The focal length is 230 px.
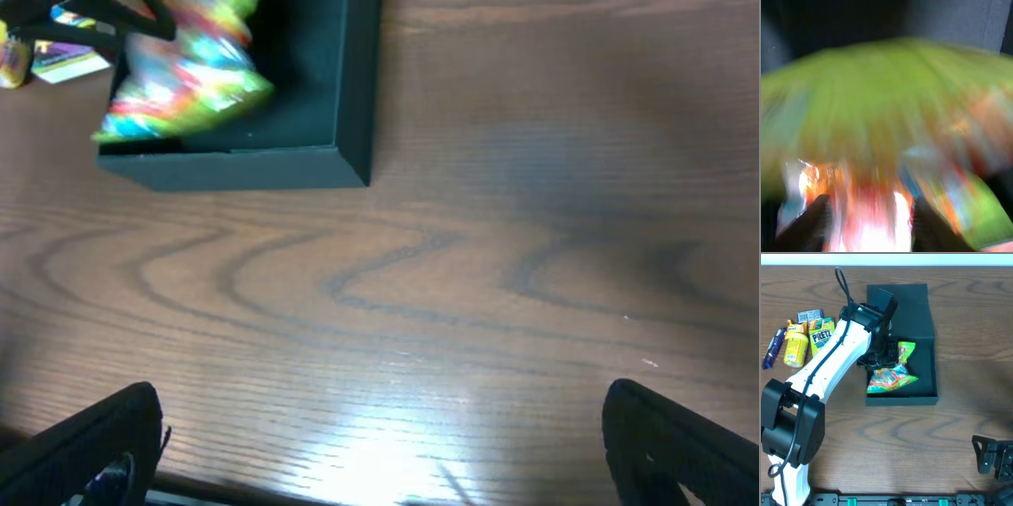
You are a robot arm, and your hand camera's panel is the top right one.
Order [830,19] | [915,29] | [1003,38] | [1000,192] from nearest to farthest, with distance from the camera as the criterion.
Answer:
[830,19] → [915,29] → [1003,38] → [1000,192]

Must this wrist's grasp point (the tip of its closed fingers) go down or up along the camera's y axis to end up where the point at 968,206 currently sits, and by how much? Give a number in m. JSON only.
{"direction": "down", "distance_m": 0.032}

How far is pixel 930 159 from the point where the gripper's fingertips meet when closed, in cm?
12.5

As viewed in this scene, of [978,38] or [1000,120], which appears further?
[1000,120]

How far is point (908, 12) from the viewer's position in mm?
160

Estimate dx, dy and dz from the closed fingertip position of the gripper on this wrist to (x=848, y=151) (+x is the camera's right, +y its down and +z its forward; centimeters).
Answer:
(-2.1, -1.5, 7.7)

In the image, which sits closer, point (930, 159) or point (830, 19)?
point (830, 19)

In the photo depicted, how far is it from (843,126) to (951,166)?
4.66 inches

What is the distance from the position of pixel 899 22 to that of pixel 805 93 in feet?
0.274

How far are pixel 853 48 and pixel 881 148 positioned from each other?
0.078m

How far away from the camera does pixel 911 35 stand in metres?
0.168

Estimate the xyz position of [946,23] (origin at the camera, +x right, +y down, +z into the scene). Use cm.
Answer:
(4.3, -7.6, 17.2)

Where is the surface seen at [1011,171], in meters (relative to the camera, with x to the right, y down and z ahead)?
(0.104, 0.038, 0.200)

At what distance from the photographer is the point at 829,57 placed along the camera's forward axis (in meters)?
0.159

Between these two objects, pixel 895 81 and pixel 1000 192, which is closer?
pixel 895 81

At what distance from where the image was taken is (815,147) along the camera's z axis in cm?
16.5

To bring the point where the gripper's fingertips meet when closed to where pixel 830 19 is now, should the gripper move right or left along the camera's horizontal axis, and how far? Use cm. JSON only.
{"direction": "left", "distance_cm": 2.8}

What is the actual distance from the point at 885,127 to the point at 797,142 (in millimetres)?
68

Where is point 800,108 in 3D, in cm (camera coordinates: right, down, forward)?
(-6.2, -1.2, 15.8)

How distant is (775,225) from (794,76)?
0.104 meters

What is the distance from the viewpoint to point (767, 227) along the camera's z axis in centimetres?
14.0

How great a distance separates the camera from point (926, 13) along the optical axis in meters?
0.165

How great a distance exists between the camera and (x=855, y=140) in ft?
0.567

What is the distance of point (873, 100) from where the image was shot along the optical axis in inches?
6.82

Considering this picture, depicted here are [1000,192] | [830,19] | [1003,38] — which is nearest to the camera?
[830,19]

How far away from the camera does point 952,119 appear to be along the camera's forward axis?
209 millimetres

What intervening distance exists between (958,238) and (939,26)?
0.497 feet
